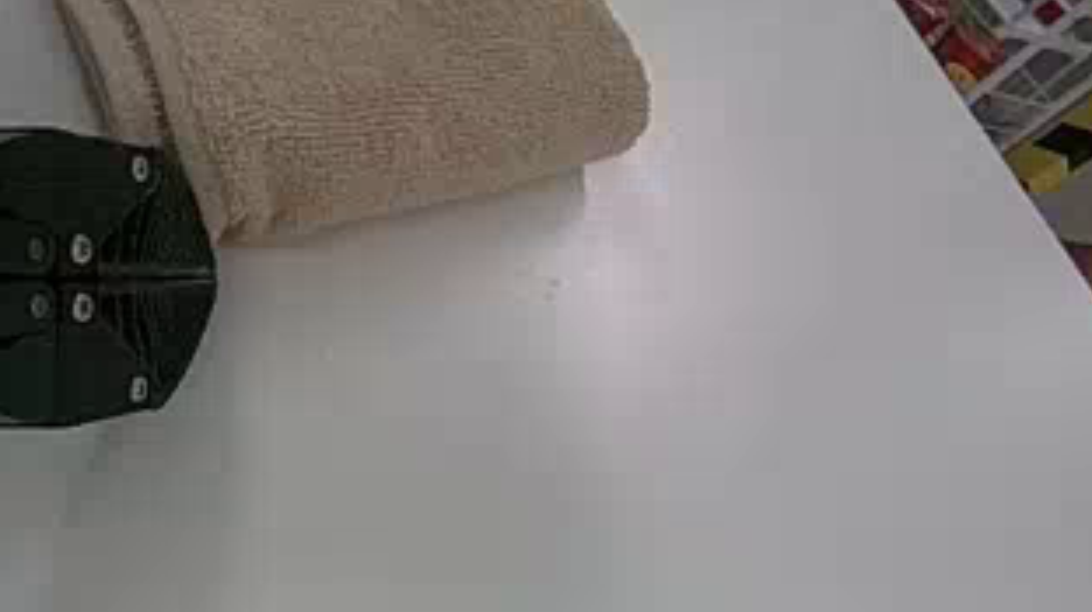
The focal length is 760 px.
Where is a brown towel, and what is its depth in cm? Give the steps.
Pixel: (341, 22)
Opposite edges: (82, 48), (628, 48)
Span in pixels = 628 − 82 = 546 px
Actual span ≈ 17.6 cm
Distance from the camera = focal length × actual span / span in pixels = 760 × 17.6 / 546 = 24.5 cm
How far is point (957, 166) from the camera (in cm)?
41.0
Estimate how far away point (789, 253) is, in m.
0.310
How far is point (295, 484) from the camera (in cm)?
18.3
